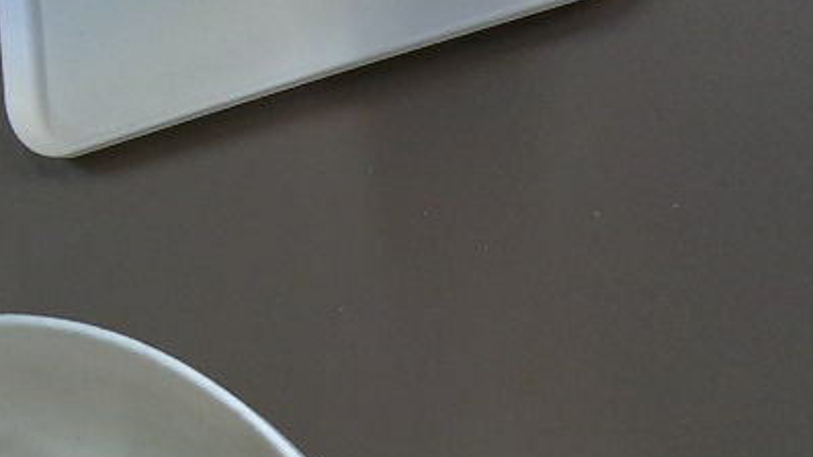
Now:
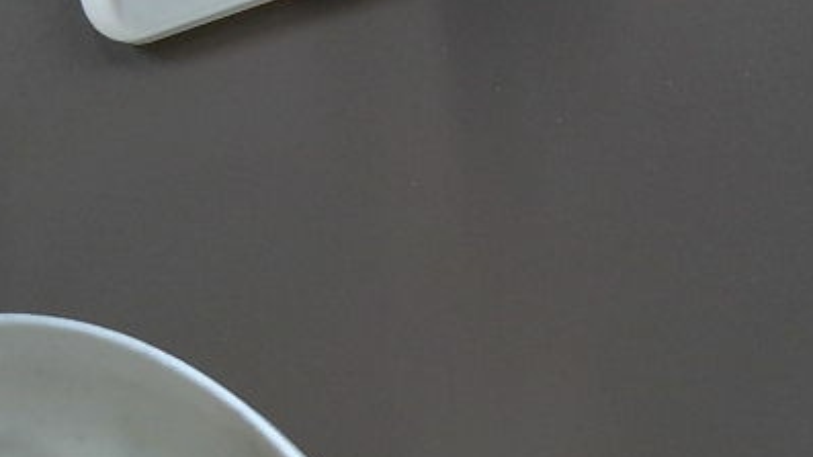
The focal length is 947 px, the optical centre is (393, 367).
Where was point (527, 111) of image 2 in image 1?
[465, 237]
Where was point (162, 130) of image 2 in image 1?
[96, 248]
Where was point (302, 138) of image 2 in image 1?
[237, 259]
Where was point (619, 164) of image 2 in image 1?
[561, 294]
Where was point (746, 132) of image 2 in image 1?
[690, 263]
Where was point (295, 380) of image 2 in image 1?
out of view
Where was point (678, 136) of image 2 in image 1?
[621, 266]
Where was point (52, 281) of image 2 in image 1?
out of view
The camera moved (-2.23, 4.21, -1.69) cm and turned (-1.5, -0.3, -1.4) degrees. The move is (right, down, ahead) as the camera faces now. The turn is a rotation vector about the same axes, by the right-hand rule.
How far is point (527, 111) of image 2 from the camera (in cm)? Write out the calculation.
Match in image 1: (465, 237)
Lens distortion: small
Corrected for the turn = (465, 237) rotated by (1.5, 0.3, 1.4) degrees = (474, 213)
Shift in y = 213 − 111 = 102 px
Pixels from centre = 213 − 367 = -154 px
Depth = (focal length × move down − pixels from centre × move ahead) ÷ shift = (947 × 4.21 − (-154) × (-1.69)) ÷ 102 = (3986.87 − 260.26) ÷ 102 = 3726.61 ÷ 102 = 36.5 cm
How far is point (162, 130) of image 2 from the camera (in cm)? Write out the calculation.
Match in image 1: (96, 248)
Lens distortion: small
Corrected for the turn = (96, 248) rotated by (1.5, 0.3, 1.4) degrees = (104, 216)
Shift in y = 216 − 130 = 86 px
Pixels from centre = 216 − 367 = -151 px
Depth = (focal length × move down − pixels from centre × move ahead) ÷ shift = (947 × 4.21 − (-151) × (-1.69)) ÷ 86 = (3986.87 − 255.19) ÷ 86 = 3731.68 ÷ 86 = 43.4 cm
